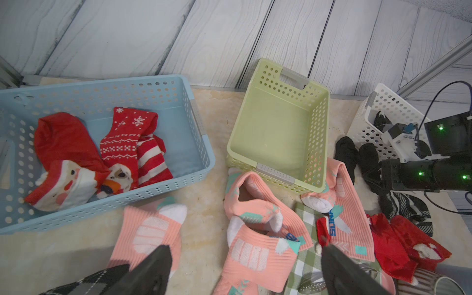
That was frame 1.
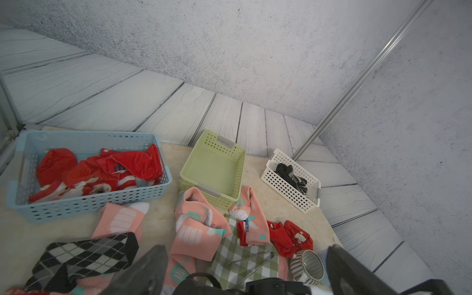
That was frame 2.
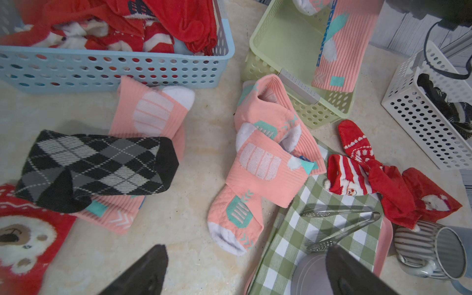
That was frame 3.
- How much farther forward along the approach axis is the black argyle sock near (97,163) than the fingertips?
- 11.7 centimetres
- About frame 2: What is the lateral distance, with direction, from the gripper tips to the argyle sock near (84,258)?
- 32.3 centimetres to the left
